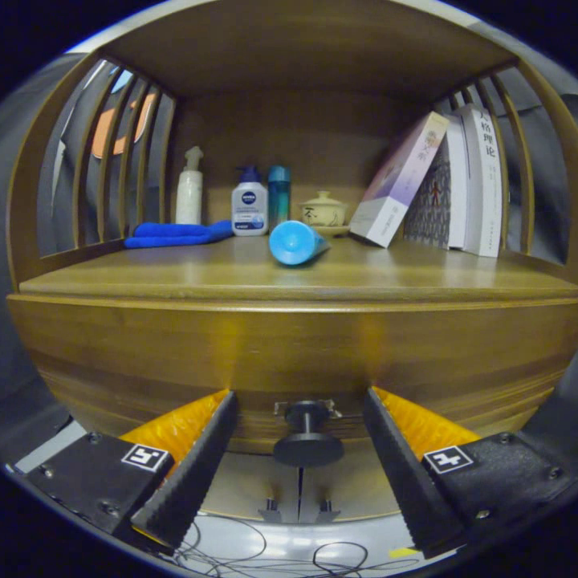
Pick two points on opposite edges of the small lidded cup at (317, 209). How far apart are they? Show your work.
Actual size ~ 7.1 cm
Endpoints: (299, 209), (346, 209)
Size in the image = 346 - 299 = 47 px
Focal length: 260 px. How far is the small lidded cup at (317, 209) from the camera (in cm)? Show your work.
Depth = focal length * actual size / size in the image = 260 * 7.1 / 47 = 39.3 cm
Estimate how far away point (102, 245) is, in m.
0.250
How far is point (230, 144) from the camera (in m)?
0.394
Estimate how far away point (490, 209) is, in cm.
25.5
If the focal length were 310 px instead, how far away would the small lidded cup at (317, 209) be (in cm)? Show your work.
Depth = focal length * actual size / size in the image = 310 * 7.1 / 47 = 46.8 cm
